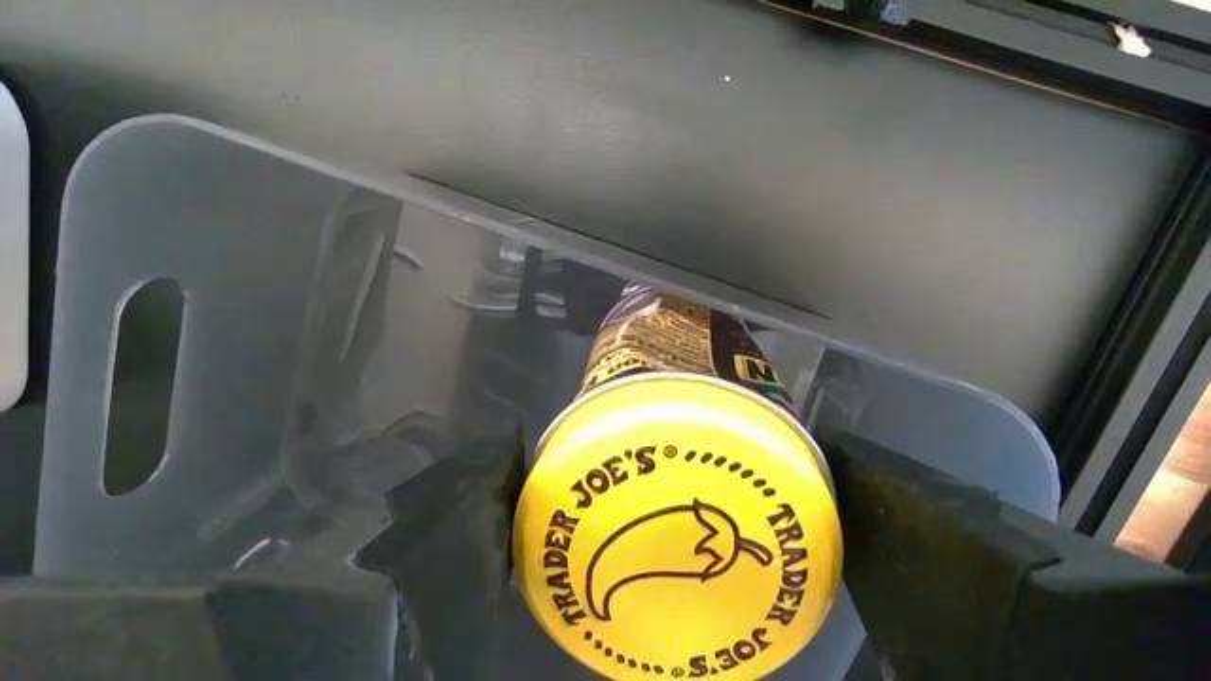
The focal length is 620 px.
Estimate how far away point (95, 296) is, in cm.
12.9
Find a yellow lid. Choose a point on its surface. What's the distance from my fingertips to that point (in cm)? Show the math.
Where the fingertips would meet: pixel (675, 451), depth ≈ 10.9 cm
Yellow lid: pixel (678, 526), depth ≈ 8.6 cm
Forward = object depth - fingertip depth = 8.6 - 10.9 = -2.3 cm
Right of the fingertips ≈ -0.2 cm
Down from the fingertips ≈ 0.7 cm
Straight-line distance = √(forward² + right² + down²) = √((-2.3)² + (-0.2)² + 0.7²) = 2.4 cm
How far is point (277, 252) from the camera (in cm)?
17.4
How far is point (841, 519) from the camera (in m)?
0.10
